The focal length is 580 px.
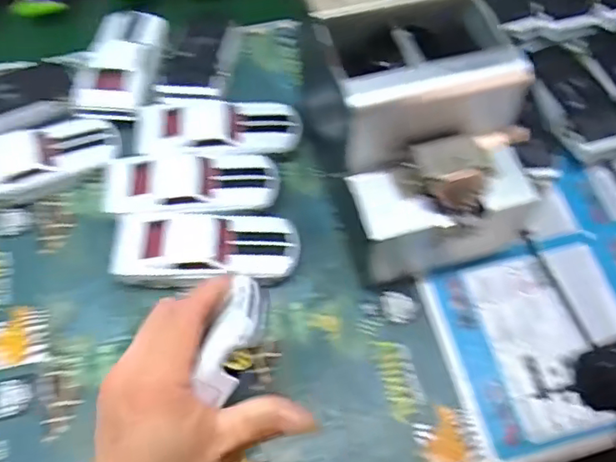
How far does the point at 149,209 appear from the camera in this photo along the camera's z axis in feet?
1.48

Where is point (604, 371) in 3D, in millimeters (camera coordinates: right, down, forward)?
(148, 70, 282)

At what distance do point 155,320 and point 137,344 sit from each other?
0.63 inches

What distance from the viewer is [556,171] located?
47.2cm

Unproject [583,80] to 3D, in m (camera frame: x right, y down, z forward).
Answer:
(0.246, -0.135, 0.510)

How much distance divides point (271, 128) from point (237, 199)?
76 mm

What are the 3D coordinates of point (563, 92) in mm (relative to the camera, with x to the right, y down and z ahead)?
(229, -124, 510)

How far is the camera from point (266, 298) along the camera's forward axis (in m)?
0.44

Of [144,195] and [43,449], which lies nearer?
[43,449]

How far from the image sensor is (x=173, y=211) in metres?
0.45

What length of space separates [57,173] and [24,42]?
232mm

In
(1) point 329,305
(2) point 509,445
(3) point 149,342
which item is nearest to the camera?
(3) point 149,342

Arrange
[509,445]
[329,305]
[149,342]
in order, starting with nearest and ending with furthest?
[149,342] → [509,445] → [329,305]

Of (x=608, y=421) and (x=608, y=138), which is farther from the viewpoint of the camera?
(x=608, y=138)

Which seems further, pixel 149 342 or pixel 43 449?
pixel 43 449

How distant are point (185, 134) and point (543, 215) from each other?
11.93 inches

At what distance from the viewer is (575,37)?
1.821 ft

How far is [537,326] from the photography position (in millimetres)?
432

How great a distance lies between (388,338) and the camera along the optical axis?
0.43 metres

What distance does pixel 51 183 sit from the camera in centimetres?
48.2

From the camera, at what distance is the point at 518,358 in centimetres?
42.1

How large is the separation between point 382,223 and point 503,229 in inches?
5.19

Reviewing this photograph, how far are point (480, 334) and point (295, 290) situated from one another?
0.14 meters
